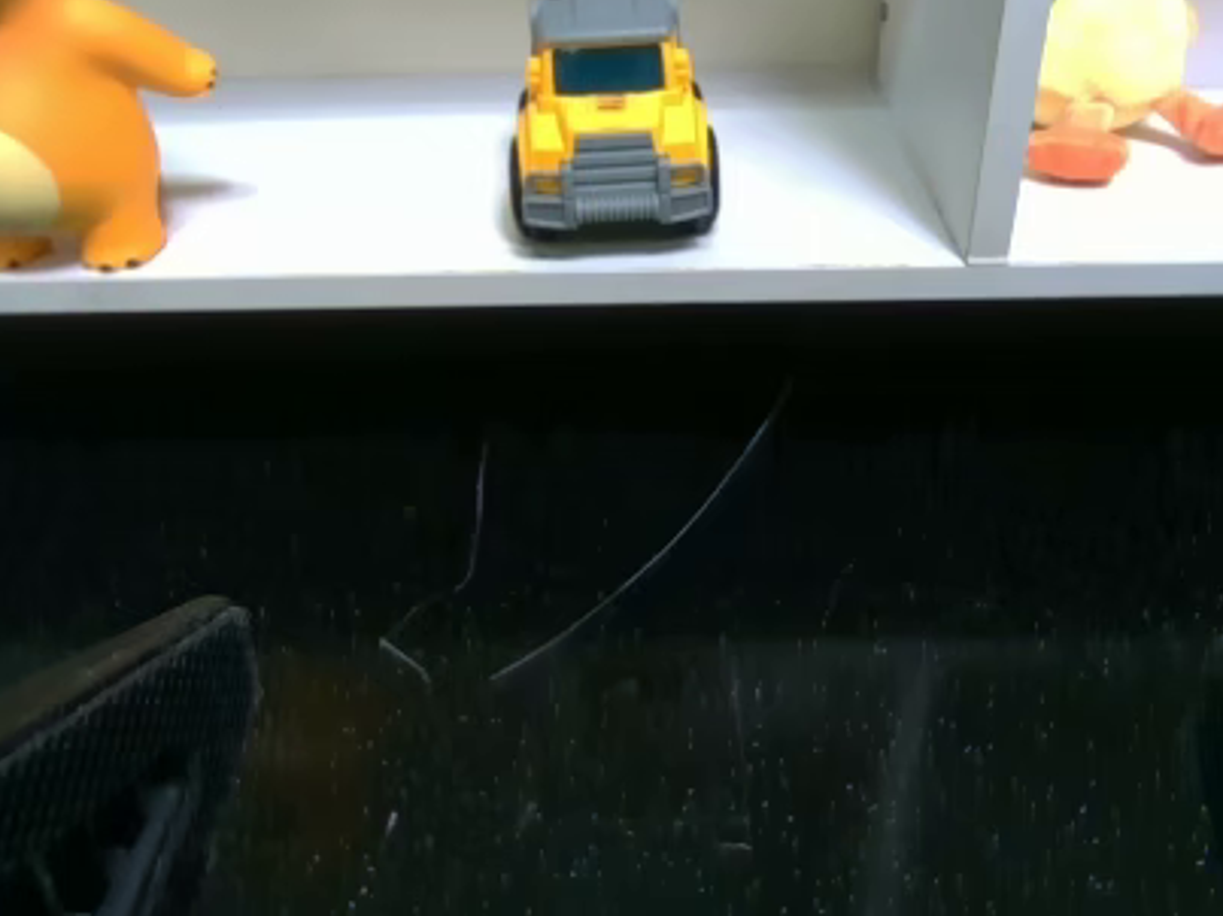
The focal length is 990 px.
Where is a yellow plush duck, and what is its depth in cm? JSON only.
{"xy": [1124, 28], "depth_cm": 33.4}
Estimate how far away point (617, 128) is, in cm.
28.1
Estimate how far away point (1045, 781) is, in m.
0.26
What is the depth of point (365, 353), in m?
0.44
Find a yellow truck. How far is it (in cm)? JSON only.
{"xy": [617, 165], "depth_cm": 28.2}
